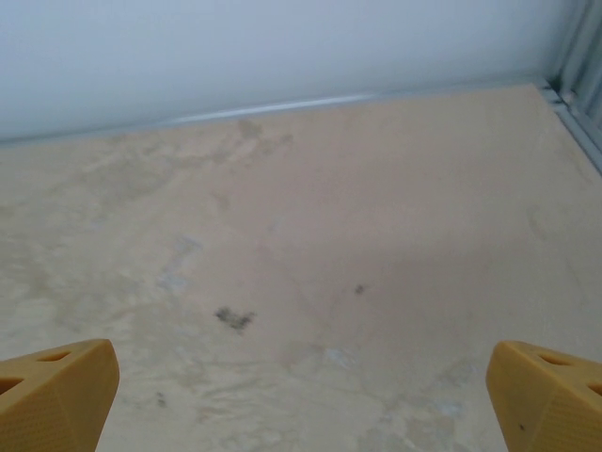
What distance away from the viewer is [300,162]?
0.394 meters

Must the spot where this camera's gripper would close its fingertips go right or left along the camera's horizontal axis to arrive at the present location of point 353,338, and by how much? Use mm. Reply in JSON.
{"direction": "right", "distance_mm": 38}

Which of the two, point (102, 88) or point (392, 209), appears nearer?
point (392, 209)

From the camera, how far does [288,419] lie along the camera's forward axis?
237 mm

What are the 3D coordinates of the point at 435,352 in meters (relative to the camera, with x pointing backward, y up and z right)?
(-0.249, -0.087, 0.092)

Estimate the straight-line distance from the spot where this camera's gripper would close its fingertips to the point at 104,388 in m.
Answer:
0.049

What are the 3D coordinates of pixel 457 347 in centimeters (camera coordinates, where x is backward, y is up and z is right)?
(-24.9, -8.4, 10.7)

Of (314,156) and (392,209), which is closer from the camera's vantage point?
(392,209)

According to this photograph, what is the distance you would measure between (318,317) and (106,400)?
0.653ft

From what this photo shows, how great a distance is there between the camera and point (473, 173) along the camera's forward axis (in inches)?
13.66

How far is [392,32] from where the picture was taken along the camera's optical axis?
0.473m

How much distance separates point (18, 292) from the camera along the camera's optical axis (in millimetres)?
338

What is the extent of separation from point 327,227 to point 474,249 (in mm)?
122

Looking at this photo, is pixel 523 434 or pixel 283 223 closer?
pixel 523 434

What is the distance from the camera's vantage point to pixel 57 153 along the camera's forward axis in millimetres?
477

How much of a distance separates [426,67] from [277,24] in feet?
0.691

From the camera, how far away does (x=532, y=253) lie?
285mm

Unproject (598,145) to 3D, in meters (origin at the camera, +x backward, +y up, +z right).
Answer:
(-0.361, 0.077, 0.295)

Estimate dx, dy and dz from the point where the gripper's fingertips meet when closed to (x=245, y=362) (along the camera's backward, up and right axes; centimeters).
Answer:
(-17.1, -6.5, -3.9)

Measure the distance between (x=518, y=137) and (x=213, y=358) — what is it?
0.352 m

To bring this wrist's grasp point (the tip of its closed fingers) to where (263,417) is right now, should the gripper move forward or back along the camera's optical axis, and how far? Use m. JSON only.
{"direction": "forward", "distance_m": 0.146}

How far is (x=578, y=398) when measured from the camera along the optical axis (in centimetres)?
6.5

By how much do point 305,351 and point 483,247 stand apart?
16.4cm

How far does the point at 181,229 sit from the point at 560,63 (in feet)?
1.619

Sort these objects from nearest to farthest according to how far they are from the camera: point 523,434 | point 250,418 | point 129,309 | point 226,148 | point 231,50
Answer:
point 523,434
point 250,418
point 129,309
point 226,148
point 231,50

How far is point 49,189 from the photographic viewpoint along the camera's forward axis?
43.1 centimetres

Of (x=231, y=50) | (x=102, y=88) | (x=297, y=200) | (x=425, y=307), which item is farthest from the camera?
(x=102, y=88)
